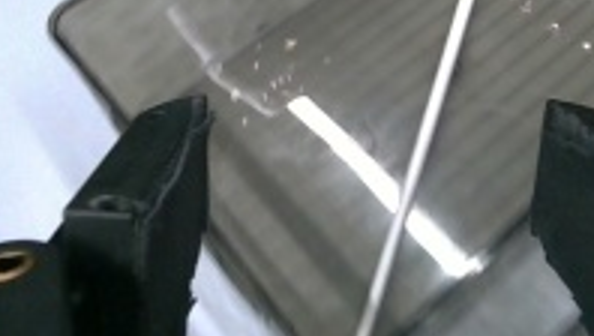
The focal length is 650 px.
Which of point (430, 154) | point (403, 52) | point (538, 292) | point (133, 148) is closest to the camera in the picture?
point (133, 148)

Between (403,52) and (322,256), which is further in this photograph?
(403,52)

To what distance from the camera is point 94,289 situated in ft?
0.235

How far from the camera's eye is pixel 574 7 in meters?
0.292

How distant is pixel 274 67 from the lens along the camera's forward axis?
0.963 ft

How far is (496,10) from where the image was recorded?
29.5cm

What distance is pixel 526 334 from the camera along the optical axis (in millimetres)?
231

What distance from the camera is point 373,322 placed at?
0.785ft

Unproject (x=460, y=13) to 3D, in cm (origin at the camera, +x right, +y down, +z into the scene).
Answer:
(7.6, -7.2, 29.5)

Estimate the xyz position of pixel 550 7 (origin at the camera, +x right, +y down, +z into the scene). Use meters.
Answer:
(0.117, -0.074, 0.293)

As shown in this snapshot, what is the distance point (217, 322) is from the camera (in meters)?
0.246

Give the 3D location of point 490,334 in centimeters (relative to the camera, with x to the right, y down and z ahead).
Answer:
(6.7, 5.7, 23.3)

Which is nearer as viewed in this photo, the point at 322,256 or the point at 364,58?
the point at 322,256

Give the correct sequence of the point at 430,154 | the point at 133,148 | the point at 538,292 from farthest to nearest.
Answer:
the point at 430,154 > the point at 538,292 > the point at 133,148

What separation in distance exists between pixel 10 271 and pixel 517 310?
203 millimetres

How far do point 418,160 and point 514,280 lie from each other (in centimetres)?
5.8

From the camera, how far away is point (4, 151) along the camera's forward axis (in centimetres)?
29.0

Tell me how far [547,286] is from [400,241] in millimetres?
54

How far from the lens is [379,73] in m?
0.285

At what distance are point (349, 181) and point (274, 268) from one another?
0.045 meters

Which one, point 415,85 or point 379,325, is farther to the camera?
point 415,85

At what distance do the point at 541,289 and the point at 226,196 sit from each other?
4.89 inches

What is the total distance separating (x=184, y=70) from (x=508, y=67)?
0.465 ft
